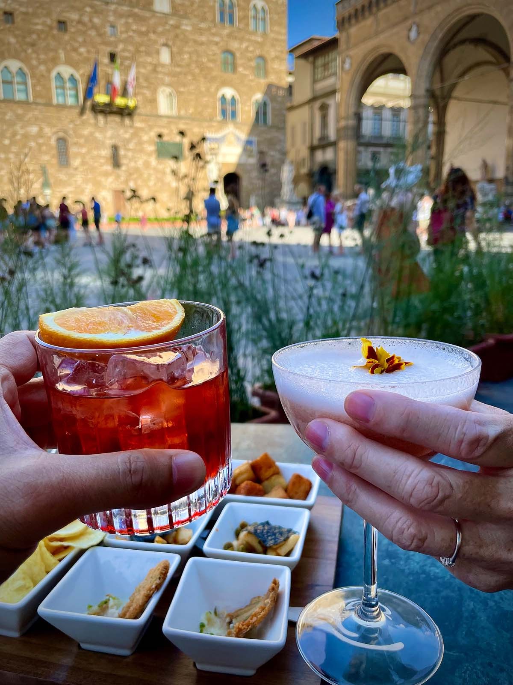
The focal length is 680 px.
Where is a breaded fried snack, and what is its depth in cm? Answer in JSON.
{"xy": [145, 591], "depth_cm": 36.7}
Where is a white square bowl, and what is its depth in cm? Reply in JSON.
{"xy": [95, 590], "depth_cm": 39.3}
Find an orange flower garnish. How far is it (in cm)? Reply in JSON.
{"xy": [380, 359], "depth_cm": 32.3}
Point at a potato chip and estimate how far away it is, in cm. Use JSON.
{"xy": [74, 537], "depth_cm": 42.3}
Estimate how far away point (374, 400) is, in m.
0.279
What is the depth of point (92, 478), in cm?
27.6
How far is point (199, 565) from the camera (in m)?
0.391
